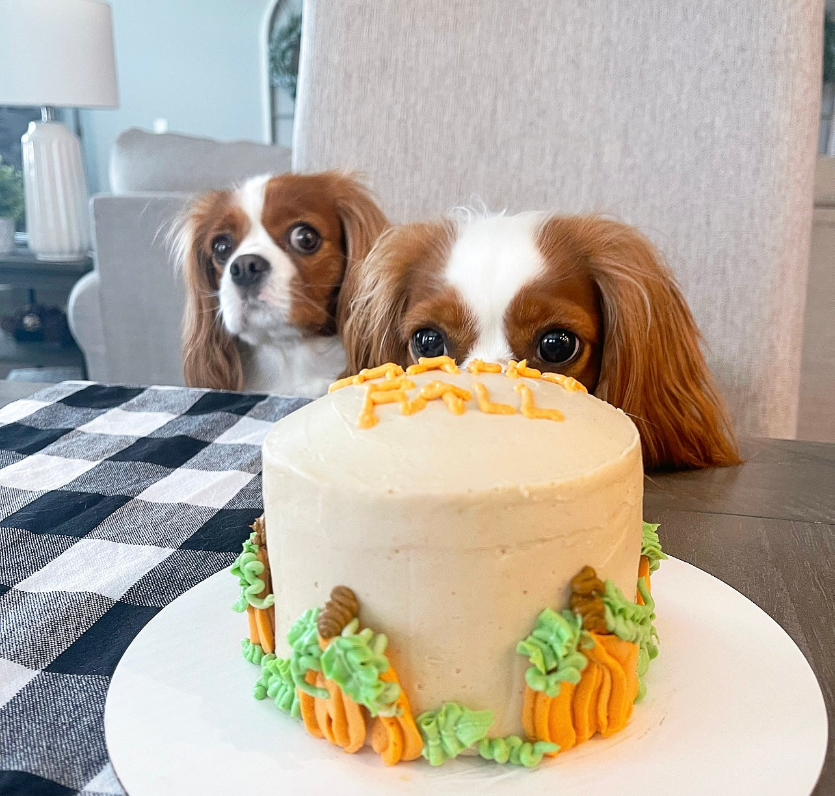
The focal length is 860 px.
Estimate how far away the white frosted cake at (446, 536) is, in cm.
38.8
